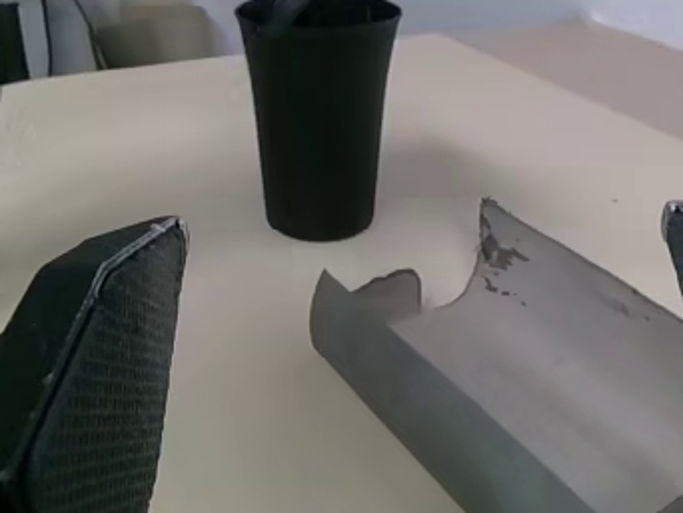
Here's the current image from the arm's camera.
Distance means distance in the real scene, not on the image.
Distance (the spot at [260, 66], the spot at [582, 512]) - 24.0 cm
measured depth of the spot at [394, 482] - 27.4 cm
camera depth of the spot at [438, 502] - 26.5 cm
